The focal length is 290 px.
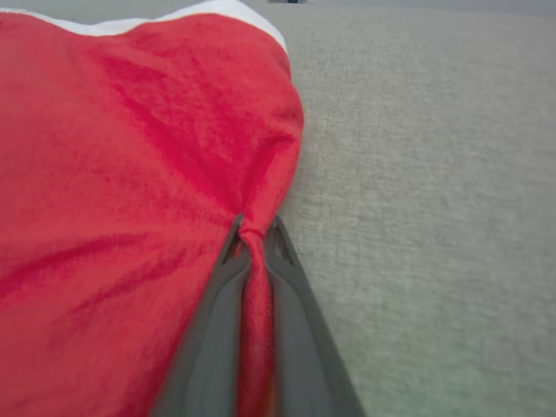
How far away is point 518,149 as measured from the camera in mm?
121

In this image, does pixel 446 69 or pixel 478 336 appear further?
pixel 446 69

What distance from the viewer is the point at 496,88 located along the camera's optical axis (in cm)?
14.5

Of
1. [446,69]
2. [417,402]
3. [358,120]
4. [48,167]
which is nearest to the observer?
[417,402]

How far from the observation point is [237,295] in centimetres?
6.9

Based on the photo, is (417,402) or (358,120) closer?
(417,402)

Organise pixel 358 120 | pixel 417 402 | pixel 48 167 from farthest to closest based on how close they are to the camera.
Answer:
pixel 358 120 → pixel 48 167 → pixel 417 402

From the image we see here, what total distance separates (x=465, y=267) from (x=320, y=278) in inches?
1.83

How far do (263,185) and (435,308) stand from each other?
65 mm

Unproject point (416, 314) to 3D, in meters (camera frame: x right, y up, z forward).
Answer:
(0.041, -0.031, 0.086)

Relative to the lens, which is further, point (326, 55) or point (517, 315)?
point (326, 55)

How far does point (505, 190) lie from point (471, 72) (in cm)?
8.0

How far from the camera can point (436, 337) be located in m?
0.083

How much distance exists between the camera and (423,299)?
0.291ft

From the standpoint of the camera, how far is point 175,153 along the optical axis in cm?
11.0

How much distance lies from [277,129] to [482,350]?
0.091 metres

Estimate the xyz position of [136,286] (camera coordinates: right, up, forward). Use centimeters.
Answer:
(-4.3, -2.3, 8.3)

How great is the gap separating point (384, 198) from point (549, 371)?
0.219ft

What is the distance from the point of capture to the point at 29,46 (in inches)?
5.16

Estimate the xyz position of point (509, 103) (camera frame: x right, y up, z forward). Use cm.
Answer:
(11.0, 5.0, 13.8)

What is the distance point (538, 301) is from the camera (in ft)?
0.288

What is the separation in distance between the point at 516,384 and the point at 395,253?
0.045 meters

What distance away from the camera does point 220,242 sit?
93 millimetres
